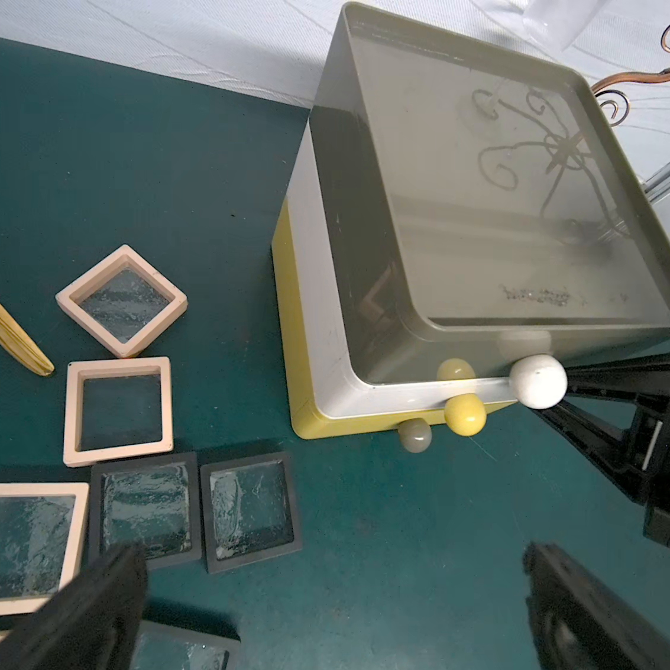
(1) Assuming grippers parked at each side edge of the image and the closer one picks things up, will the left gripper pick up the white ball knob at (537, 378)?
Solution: No
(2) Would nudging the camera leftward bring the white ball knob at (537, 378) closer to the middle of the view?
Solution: No
